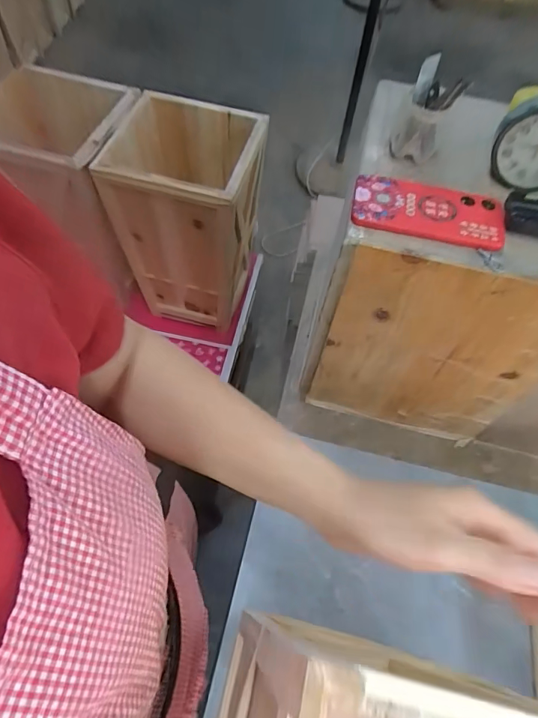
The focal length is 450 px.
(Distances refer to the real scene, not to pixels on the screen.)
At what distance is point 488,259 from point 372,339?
16.5 cm

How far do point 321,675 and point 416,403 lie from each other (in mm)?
532

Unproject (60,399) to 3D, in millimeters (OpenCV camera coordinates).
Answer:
(-95, 18, 203)

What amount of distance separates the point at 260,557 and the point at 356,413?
27.6 cm

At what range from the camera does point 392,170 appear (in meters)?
0.53

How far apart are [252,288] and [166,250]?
28.6 cm

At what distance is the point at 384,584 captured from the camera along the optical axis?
0.63m

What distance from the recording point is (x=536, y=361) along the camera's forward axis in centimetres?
54.6

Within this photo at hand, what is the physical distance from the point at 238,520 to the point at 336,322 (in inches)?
39.41

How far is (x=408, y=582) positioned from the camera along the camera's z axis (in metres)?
0.63

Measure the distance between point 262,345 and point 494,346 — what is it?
107.0 centimetres

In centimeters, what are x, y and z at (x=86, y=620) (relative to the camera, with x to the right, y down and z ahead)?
(-7.7, 11.0, 18.7)

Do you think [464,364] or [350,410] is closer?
[464,364]

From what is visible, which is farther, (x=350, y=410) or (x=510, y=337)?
(x=350, y=410)

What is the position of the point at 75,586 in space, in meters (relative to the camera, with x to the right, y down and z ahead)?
(-0.081, 0.095, 0.186)

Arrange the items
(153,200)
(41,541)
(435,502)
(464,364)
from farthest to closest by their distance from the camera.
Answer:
1. (153,200)
2. (464,364)
3. (435,502)
4. (41,541)

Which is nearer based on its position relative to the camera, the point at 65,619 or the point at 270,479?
the point at 65,619

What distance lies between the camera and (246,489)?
0.33 metres

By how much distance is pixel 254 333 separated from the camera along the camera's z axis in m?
1.55

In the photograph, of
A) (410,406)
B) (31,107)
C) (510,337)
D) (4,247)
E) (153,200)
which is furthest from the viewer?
(31,107)

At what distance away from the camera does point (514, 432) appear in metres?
0.71

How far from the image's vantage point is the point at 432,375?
0.61 m

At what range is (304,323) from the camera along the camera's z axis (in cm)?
83.6
